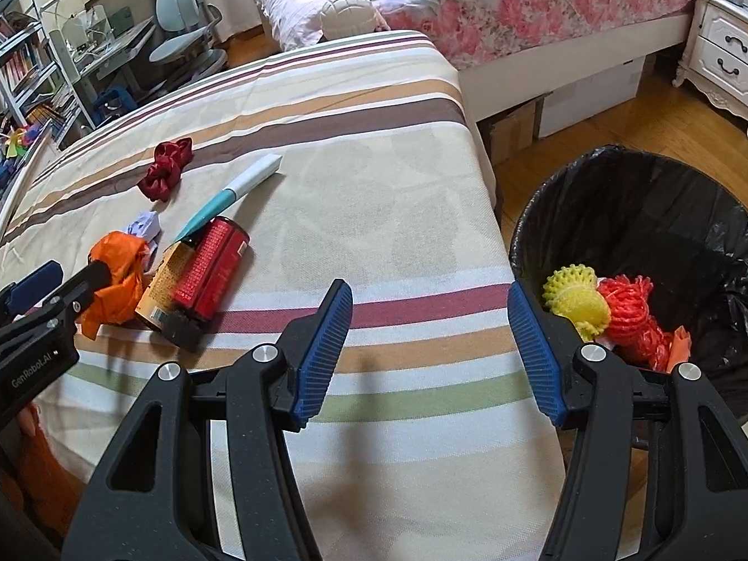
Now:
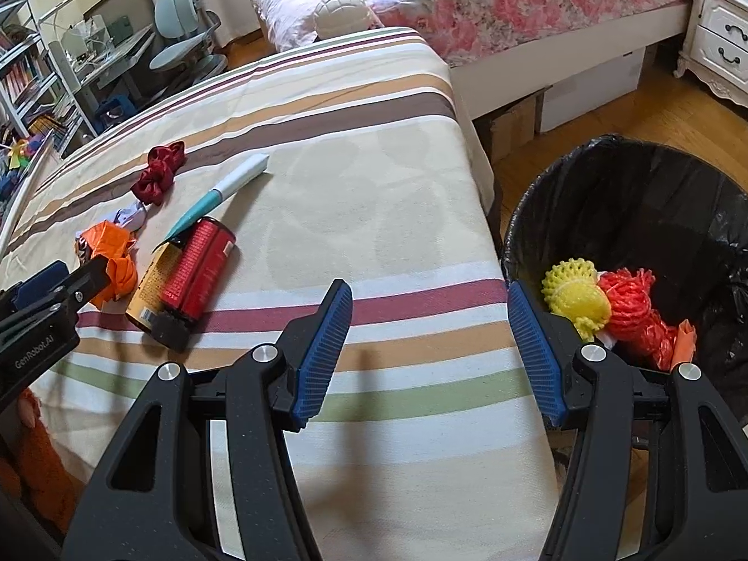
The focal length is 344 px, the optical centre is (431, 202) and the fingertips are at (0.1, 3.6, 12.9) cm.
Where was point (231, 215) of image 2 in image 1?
[243, 215]
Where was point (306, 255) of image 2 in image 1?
[321, 257]
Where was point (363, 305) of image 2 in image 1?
[378, 308]
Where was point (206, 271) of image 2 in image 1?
[220, 271]
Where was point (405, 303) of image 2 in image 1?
[421, 306]
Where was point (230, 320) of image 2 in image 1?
[244, 321]
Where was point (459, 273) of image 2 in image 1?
[474, 278]
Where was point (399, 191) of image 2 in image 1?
[414, 196]
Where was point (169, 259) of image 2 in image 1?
[180, 258]
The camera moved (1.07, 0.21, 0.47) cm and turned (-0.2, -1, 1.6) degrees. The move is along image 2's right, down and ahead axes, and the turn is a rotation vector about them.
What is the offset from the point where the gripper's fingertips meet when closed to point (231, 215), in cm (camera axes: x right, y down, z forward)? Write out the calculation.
Same point in image 1: (243, 215)
Lens distortion: too large to triangulate
Depth by eye ~ 18.5 cm
Right of the camera ~ -12.3 cm
Down from the camera ~ 0.8 cm
Offset = (right, down, depth) - fingertips = (-12.3, 0.8, 18.5) - (0.1, 3.6, 12.9) = (-12.4, -2.8, 5.6) cm
Between the fingers? no
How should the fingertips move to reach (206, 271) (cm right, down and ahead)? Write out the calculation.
Same point in image 1: (220, 271)
Lens distortion: too large to triangulate
Depth by eye ~ 14.2 cm
Right of the camera ~ -11.2 cm
Down from the camera ~ 3.4 cm
Offset = (right, down, depth) - fingertips = (-11.2, 3.4, 14.2) - (0.1, 3.6, 12.9) = (-11.3, -0.2, 1.3) cm
Between the fingers? no
